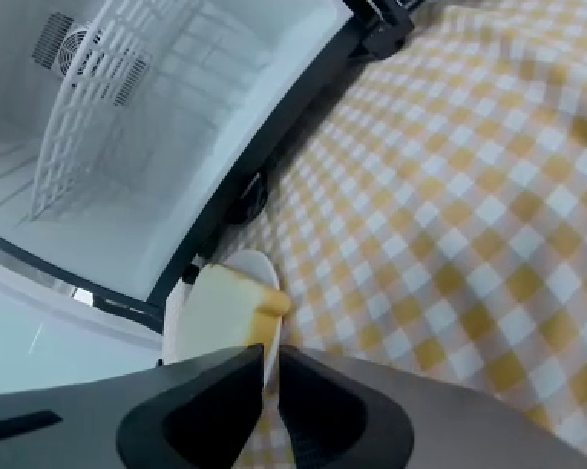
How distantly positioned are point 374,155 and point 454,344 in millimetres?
114

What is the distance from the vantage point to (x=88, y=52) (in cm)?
21.1

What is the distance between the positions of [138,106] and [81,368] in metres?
1.34

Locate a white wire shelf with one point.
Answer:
(114, 62)

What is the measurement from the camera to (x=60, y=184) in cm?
24.8

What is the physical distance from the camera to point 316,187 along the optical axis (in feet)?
0.58

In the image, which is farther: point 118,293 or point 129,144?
point 129,144

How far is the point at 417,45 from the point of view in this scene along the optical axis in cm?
14.4

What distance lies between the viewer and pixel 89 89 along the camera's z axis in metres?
0.24

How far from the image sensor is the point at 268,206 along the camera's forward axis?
0.23m

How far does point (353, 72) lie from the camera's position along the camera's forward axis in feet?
0.67

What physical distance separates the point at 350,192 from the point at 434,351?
10.1 cm

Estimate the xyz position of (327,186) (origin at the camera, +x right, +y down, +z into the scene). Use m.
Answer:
(0.025, -0.035, 0.167)

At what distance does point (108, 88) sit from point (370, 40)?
36.9 centimetres

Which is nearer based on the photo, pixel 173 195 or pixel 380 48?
pixel 380 48

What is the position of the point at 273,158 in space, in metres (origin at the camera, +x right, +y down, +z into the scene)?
(-0.022, -0.088, 0.259)

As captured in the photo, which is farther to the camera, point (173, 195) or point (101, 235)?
point (173, 195)

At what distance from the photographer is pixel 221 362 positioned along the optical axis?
8.2 cm

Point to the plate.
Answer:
(247, 272)
